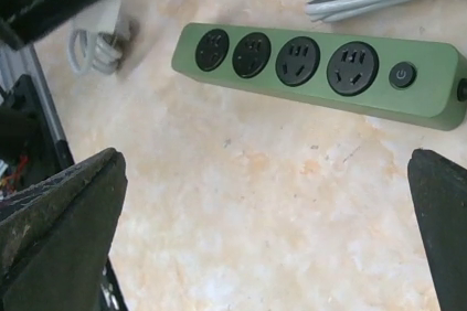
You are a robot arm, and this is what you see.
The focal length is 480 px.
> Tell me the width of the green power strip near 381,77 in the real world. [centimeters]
4.7 centimeters or so.
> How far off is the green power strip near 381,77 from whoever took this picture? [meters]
That's 0.290 meters.
